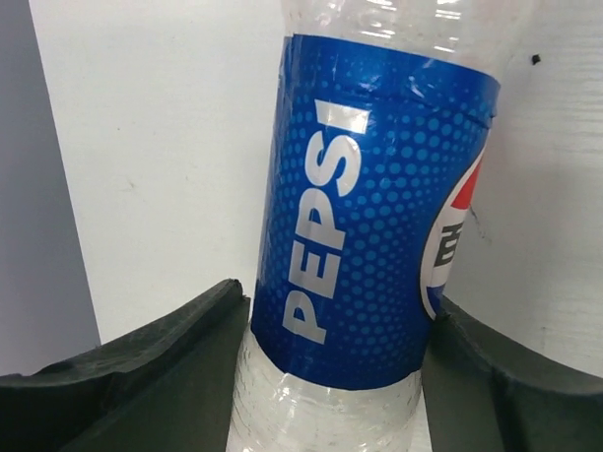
Q1. How long is the label in reality? Give it in cm. Reply in plain English.
A1. 7.8 centimeters or so.

Q2. the label broader than 9 centimeters
Return a boolean.
A2. false

Q3. Please tell me the depth of the label as seen from the camera. Give it in cm. Reply in plain English.
A3. Roughly 8.7 centimeters.

